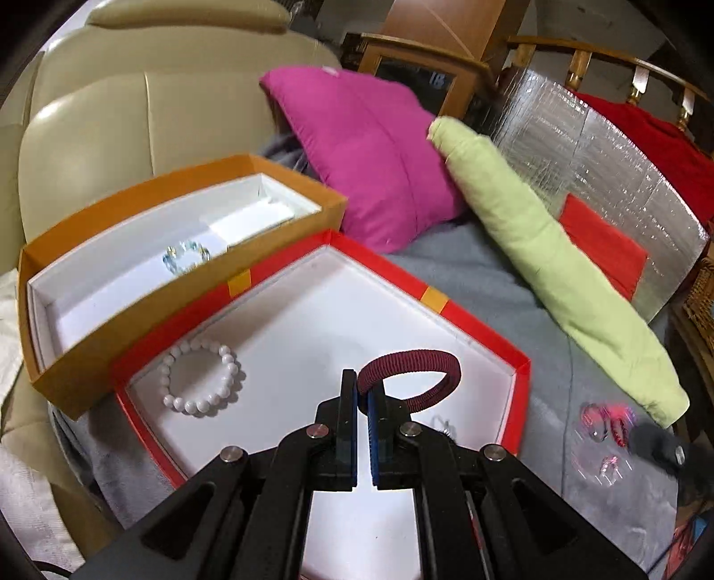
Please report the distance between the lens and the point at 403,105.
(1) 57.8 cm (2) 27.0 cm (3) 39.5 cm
3
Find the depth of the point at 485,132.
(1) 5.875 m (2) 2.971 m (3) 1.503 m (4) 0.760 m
4
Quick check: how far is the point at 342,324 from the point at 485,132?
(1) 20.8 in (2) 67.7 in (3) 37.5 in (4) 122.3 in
3
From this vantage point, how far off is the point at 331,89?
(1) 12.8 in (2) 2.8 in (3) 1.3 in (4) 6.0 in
1
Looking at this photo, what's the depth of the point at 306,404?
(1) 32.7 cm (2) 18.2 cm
2
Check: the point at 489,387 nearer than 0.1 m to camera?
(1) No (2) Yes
1
